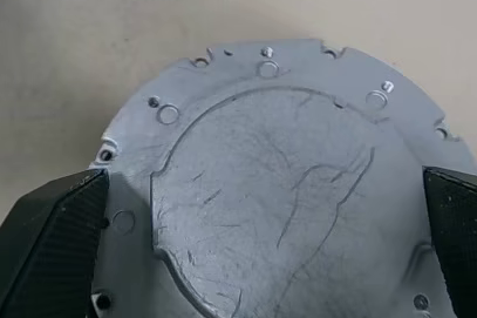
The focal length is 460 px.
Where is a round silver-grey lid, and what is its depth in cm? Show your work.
Location: (268, 278)
Opposite edges: (110, 227), (428, 227)
Size in pixels = 428 - 110 = 318 px
True size ~ 6.4 cm
Distance from the camera = focal length * true size / size in pixels = 460 * 6.4 / 318 = 9.3 cm
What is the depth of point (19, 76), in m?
0.156
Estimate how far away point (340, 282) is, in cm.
8.6
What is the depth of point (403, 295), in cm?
8.7
